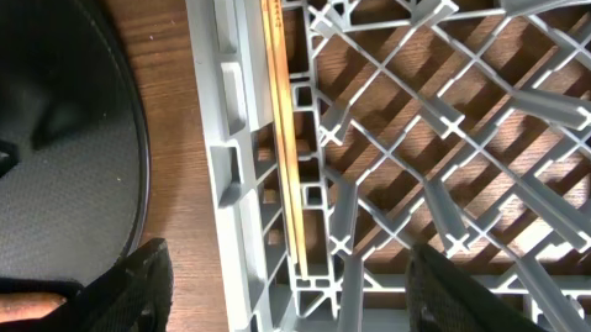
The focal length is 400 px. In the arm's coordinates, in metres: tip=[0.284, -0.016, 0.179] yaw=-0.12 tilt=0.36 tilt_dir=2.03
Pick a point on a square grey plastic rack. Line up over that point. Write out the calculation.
Square grey plastic rack: pixel (225, 17)
Going straight down, the gripper lands at: (339, 131)
Gap right in the image: about -0.054 m
Gap up in the image: about 0.069 m
Image right, in the arm's axes = (cos(yaw), sin(yaw)) = (cos(-0.12), sin(-0.12)) = (0.993, -0.120)
Image up, in the arm's axes = (-sin(yaw), cos(yaw)) = (0.120, 0.993)
Move = gap right * image right + gap up * image up = -0.054 * (0.993, -0.120) + 0.069 * (0.120, 0.993) = (-0.045, 0.075) m
Target = tip + move = (0.284, -0.016) + (-0.045, 0.075) = (0.239, 0.059) m
Distance to move = sqrt((-0.045)^2 + 0.075^2) = 0.087 m
Lined up before moving (within 0.02 m)? 0.087 >= 0.02, so no
